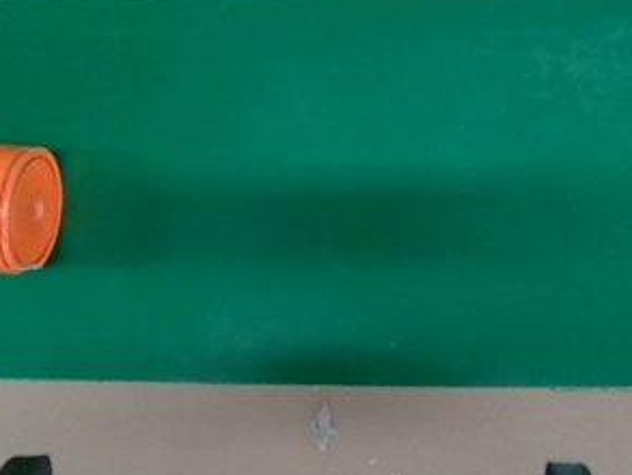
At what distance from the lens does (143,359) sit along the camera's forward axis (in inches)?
12.82

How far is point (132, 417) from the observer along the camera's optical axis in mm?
415

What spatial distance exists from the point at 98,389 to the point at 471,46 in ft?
0.809

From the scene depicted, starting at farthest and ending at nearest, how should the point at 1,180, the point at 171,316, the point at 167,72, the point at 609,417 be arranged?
the point at 609,417
the point at 171,316
the point at 167,72
the point at 1,180

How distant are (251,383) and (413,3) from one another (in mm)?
153

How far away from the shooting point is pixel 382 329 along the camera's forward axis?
313 mm

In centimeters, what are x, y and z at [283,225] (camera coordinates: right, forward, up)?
(-1.2, 30.8, 0.5)

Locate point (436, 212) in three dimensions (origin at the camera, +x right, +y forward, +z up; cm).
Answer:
(4.4, 30.1, 0.9)

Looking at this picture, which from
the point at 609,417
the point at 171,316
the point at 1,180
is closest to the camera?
the point at 1,180

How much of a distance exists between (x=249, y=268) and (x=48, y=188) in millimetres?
77

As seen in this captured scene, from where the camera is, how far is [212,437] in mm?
413

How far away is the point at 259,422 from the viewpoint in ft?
1.340

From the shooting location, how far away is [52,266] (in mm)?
321

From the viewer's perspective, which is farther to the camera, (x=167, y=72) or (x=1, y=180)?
(x=167, y=72)

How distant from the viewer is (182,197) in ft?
1.015

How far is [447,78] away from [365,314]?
9.1 cm

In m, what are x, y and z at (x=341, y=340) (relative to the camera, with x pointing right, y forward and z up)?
(0.010, 0.316, -0.038)

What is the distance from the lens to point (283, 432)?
1.340 ft

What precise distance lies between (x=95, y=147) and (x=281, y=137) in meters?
0.069

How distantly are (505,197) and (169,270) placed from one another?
0.417 feet

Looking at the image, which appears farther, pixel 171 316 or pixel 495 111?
pixel 171 316

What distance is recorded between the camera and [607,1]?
10.92 inches

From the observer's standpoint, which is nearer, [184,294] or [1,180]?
[1,180]
